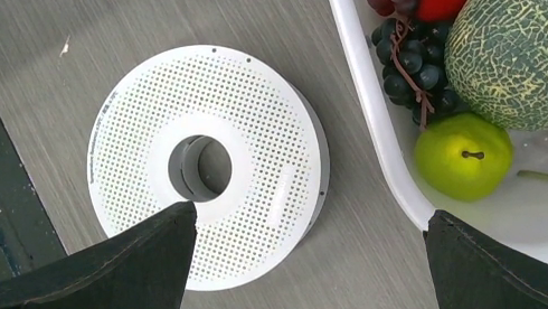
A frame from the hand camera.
If you edit the photo so the white perforated spool located at (192,91) and the netted green melon located at (540,39) trade places, would the white perforated spool located at (192,91) then be on the left or right of the netted green melon located at (540,39)?
[A] right
[B] left
[A]
Suppose the netted green melon located at (540,39) is to be moved into the white perforated spool located at (192,91)'s column of the photo. Is the needed shift toward the right?
[A] yes
[B] no
[B]
Assuming grippers parked at each side edge of the image and the closer one picks things up, will the right gripper pick up the small green fruit located at (463,152)?
[A] yes
[B] no
[A]
Would tapping the small green fruit located at (463,152) from the left move it closer to the middle of the image?
[A] no
[B] yes
[A]
